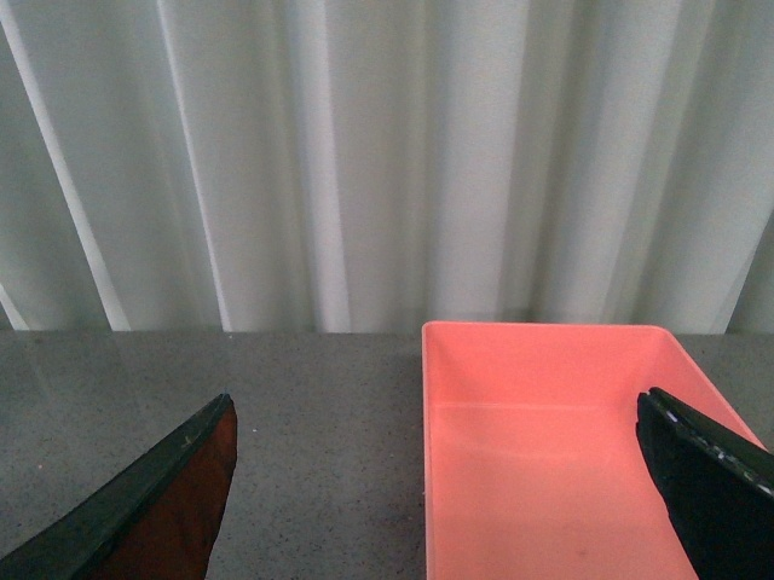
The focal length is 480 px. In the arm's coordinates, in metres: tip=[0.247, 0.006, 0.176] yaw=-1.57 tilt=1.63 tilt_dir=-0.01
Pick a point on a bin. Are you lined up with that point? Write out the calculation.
Bin: at (546, 459)
Spot straight below the gripper: below the picture
Offset right in the picture ≈ 0.142 m
Offset up in the picture ≈ 0.267 m
Picture right, in the arm's axes = (cos(yaw), sin(yaw)) = (cos(-1.57), sin(-1.57)) = (0.001, -1.000)
Picture up, in the arm's axes = (-sin(yaw), cos(yaw)) = (1.000, 0.001)
Move = offset right · picture right + offset up · picture up = 0.142 · (0.001, -1.000) + 0.267 · (1.000, 0.001) = (0.267, -0.142) m
Goal = tip + move = (0.247, 0.006) + (0.267, -0.142) = (0.514, -0.136) m
Distance to move = √(0.267² + (-0.142)²) = 0.302 m
Lined up (within 0.02 m)? 0.302 ≥ 0.02, so no
